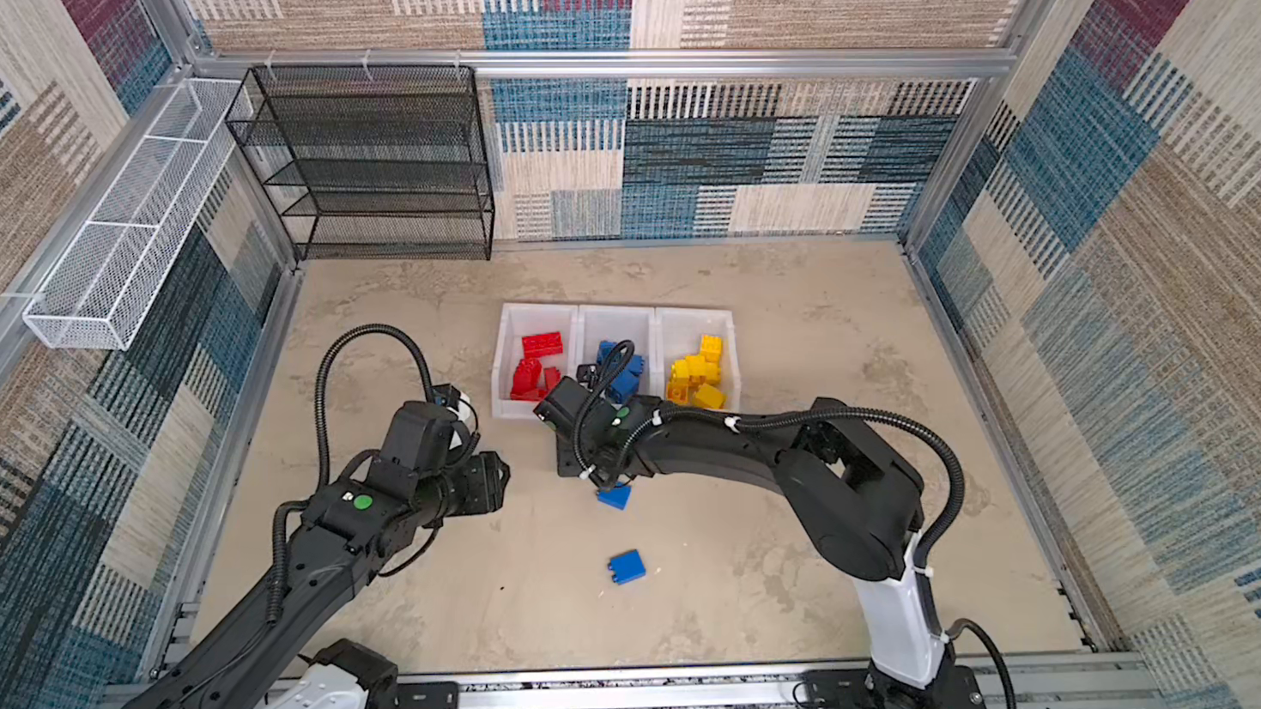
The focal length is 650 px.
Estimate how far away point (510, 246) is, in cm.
126.6
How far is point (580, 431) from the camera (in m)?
0.729
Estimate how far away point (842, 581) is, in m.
0.846
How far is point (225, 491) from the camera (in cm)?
98.9
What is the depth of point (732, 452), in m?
0.580
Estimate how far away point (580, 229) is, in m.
1.250
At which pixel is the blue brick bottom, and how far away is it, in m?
(625, 567), 0.852 m
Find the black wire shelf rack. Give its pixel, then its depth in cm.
(359, 162), 111.8 cm
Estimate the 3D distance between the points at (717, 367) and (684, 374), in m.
0.072
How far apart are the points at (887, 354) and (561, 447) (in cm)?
58.0
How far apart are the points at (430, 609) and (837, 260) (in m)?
0.910
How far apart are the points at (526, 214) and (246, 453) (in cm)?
60.9
